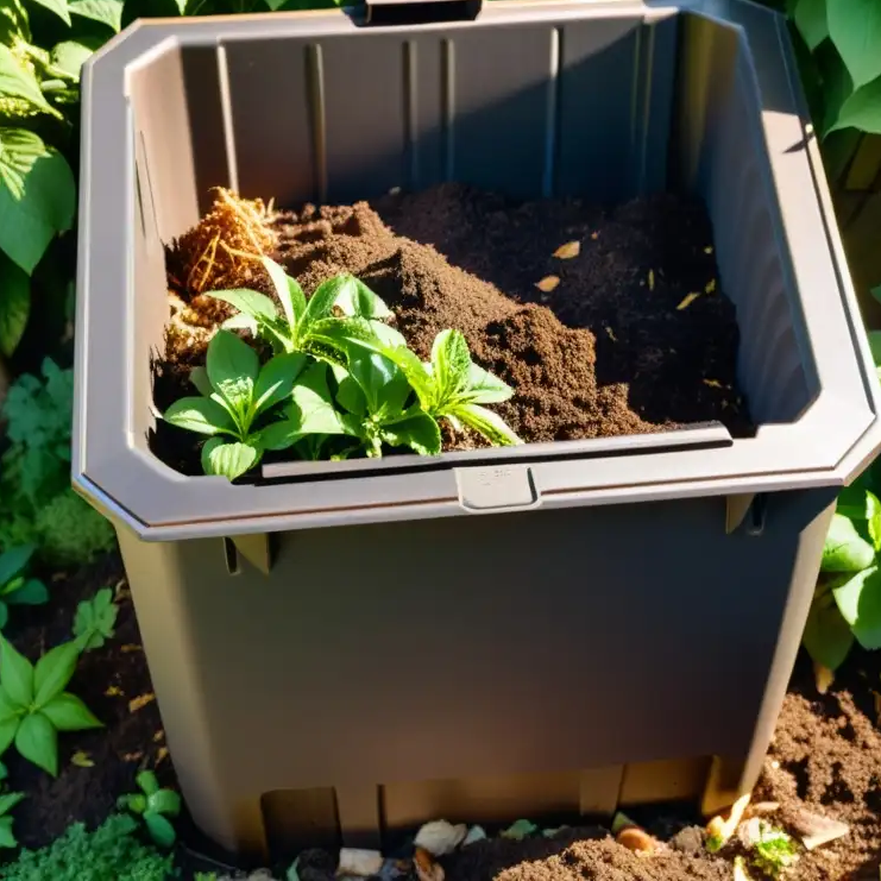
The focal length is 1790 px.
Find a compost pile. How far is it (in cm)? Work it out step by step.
Position in the image: (501, 296)
Edges: (170, 249), (735, 335)
Size in the image = √((735 − 170)² + (335 − 249)²) = 572 px
Physical size ≈ 47.4 cm
Distance from the camera = focal length × physical size ÷ size in the image = 1790 × 47.4 ÷ 572 = 148.3 cm
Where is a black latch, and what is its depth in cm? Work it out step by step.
Position in the image: (422, 5)
Edges: (364, 10), (483, 1)
Size in the image = √((483 − 364)² + (10 − 1)²) = 119 px
Physical size ≈ 9.9 cm
Distance from the camera = focal length × physical size ÷ size in the image = 1790 × 9.9 ÷ 119 = 148.9 cm
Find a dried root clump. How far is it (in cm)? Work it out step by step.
Position in the image: (222, 247)
Edges: (175, 289), (271, 205)
Size in the image = √((271 − 175)² + (289 − 205)²) = 128 px
Physical size ≈ 10.8 cm
Distance from the camera = focal length × physical size ÷ size in the image = 1790 × 10.8 ÷ 128 = 151.0 cm
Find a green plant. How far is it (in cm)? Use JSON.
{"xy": [24, 706], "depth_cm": 151.7}
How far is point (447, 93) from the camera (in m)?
1.540
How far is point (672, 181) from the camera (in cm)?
161.1
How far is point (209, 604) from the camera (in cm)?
123.5
